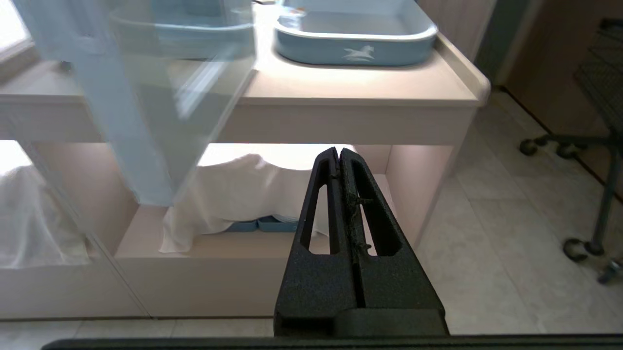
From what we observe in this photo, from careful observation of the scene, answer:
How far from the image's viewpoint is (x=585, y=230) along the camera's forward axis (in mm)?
1493

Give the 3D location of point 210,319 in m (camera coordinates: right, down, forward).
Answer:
(-0.356, 0.494, 1.093)

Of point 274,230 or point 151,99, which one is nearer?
point 151,99

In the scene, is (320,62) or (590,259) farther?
(590,259)

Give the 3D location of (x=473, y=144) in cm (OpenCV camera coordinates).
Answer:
(95.0, -19.7, 185.7)

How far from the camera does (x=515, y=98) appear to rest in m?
2.276

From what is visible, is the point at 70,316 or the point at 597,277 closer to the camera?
the point at 70,316

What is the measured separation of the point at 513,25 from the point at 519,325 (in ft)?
6.382

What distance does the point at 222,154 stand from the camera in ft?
2.593

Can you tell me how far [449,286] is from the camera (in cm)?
126.2

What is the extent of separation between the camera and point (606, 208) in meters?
1.296

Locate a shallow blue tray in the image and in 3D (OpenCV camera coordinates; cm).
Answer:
[355,44], at (8.0, -25.0, 59.2)

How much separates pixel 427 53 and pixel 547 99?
1.938 m

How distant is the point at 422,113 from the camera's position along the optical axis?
0.550m

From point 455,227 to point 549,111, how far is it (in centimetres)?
124.2

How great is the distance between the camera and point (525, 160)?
1791mm

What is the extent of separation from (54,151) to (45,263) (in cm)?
39.3

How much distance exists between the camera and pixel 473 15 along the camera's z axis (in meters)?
1.070
